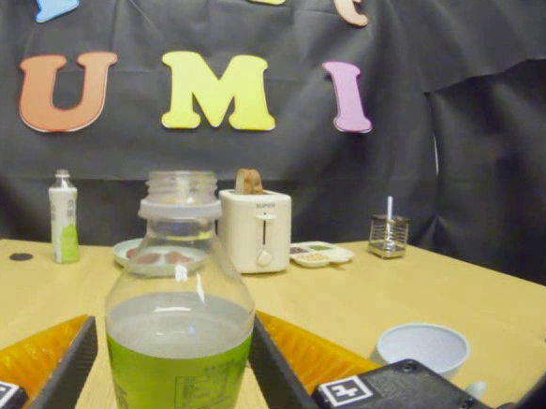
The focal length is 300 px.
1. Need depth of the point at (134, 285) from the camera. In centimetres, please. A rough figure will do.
Close to 10cm.
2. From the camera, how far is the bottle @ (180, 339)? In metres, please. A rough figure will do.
0.09m from the camera.
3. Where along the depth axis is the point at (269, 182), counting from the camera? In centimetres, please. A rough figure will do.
Estimated at 89cm.
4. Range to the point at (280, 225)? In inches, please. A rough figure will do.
Its depth is about 23in.
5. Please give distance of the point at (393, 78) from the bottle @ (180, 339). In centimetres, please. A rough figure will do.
I get 131cm.
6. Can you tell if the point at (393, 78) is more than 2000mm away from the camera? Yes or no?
no
